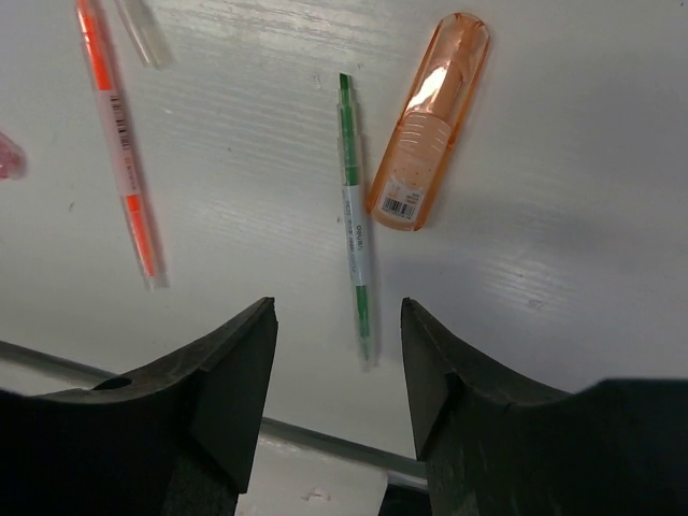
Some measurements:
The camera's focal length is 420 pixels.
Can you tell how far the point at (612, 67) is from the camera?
It's 15.4 centimeters away.

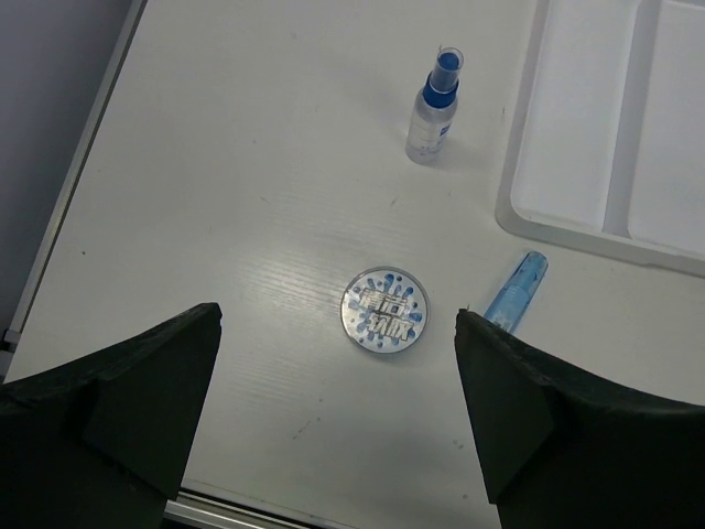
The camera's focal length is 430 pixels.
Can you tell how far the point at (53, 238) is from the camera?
It's 39.8 centimeters away.

